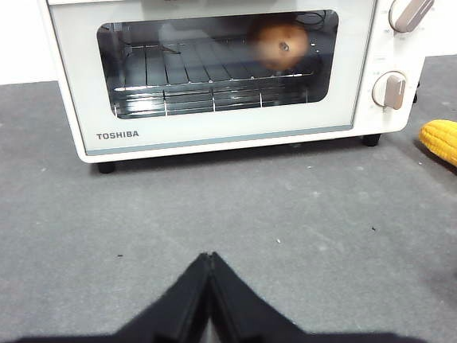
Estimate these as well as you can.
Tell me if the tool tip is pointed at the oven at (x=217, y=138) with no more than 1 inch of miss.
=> yes
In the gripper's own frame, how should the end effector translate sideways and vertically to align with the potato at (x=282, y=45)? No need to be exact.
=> Move 7 centimeters right and 8 centimeters up.
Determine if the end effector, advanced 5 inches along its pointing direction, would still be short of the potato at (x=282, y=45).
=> yes
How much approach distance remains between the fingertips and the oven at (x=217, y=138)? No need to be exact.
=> Roughly 28 centimeters.
